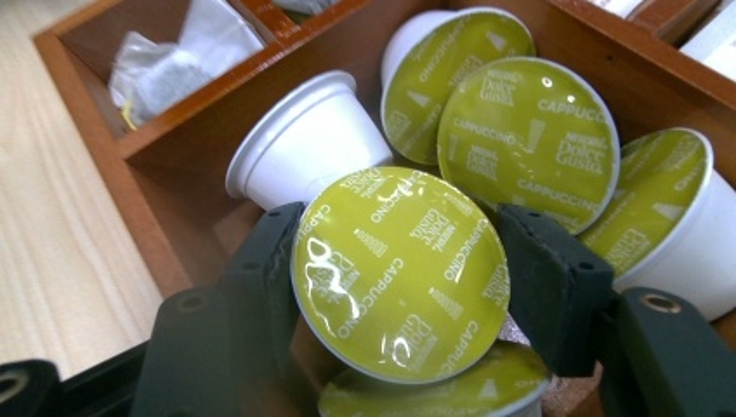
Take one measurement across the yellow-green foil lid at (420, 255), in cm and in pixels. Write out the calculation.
Physical size ~ 4.2 cm
Opposite edges: (328, 347), (472, 204)
Apparent size = sqrt((472 - 328)**2 + (347 - 204)**2) = 203 px
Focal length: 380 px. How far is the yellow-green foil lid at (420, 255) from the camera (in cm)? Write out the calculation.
Depth = focal length * physical size / apparent size = 380 * 4.2 / 203 = 7.9 cm
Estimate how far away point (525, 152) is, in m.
0.102
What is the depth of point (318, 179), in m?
0.103
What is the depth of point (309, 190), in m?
0.103
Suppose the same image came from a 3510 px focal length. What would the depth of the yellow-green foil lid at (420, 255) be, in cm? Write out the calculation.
Depth = focal length * physical size / apparent size = 3510 * 4.2 / 203 = 72.6 cm
